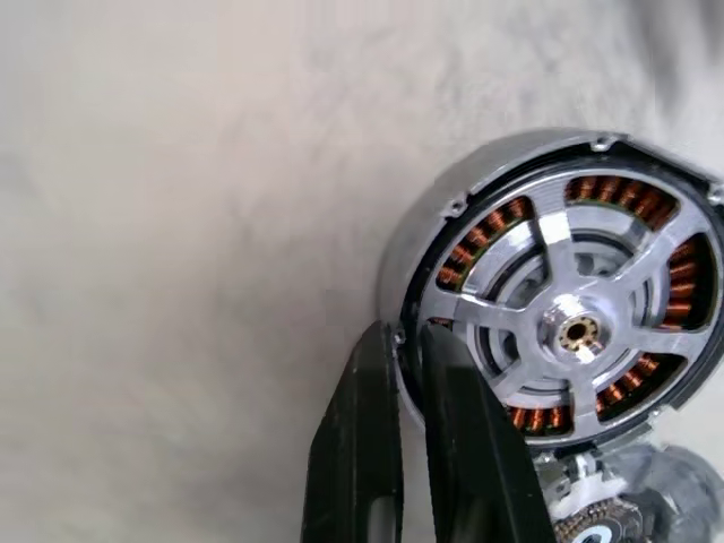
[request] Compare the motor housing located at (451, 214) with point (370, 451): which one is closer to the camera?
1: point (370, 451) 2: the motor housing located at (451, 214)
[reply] 1
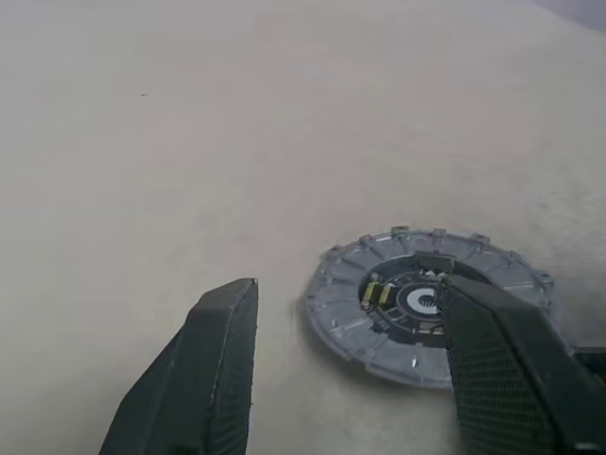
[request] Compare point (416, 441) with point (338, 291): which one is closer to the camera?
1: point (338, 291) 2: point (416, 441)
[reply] 2
